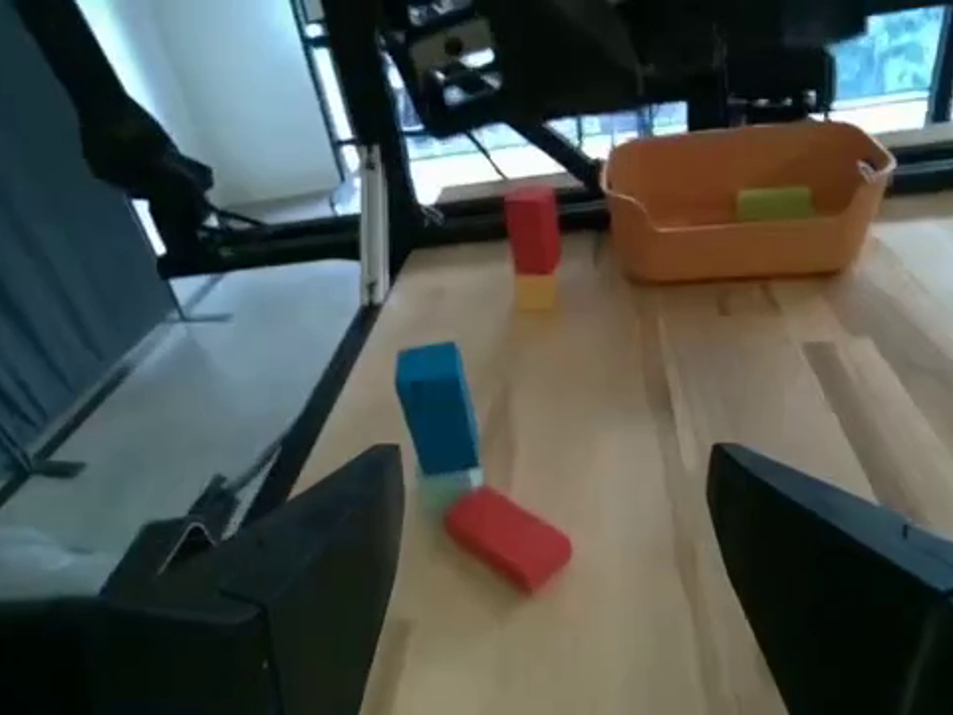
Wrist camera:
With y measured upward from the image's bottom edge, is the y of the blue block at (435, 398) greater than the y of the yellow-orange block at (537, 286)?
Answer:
no
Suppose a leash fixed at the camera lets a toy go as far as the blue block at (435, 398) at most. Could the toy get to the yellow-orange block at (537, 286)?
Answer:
no
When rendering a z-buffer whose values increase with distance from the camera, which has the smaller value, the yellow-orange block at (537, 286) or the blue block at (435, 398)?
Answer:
the blue block
